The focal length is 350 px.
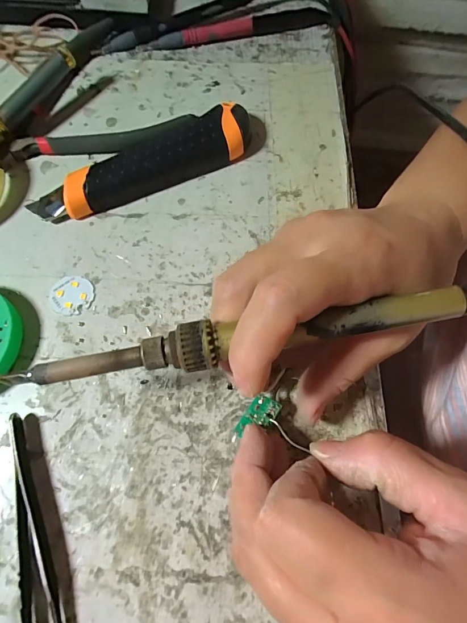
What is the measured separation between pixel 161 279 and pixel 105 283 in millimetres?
33

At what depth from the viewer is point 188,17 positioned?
0.281 metres

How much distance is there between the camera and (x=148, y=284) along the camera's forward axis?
20.6 cm

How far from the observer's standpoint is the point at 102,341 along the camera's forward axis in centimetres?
19.4

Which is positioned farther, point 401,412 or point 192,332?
point 401,412

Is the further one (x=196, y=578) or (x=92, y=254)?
(x=92, y=254)

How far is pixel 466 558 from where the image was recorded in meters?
0.099

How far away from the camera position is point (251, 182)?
0.235 meters

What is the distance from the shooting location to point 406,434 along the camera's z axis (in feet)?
0.813

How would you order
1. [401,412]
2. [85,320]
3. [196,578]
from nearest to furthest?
[196,578] → [85,320] → [401,412]

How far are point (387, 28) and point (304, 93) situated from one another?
0.329 m

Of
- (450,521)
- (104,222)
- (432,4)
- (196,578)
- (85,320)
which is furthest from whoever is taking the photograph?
(432,4)

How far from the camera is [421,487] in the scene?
117 millimetres

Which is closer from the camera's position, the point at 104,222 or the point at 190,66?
the point at 104,222

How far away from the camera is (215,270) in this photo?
0.692 ft

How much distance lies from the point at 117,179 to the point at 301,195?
117 millimetres

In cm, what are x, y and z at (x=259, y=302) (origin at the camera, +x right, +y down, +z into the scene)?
(0.9, -0.3, 11.9)

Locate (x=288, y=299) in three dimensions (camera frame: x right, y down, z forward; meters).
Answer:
(0.018, -0.004, 0.116)

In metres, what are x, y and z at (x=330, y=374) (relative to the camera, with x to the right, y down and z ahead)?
(0.044, 0.029, 0.159)

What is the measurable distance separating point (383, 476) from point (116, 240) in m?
0.187

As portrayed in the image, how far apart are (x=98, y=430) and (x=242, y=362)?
9.9 centimetres

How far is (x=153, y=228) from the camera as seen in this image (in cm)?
22.1
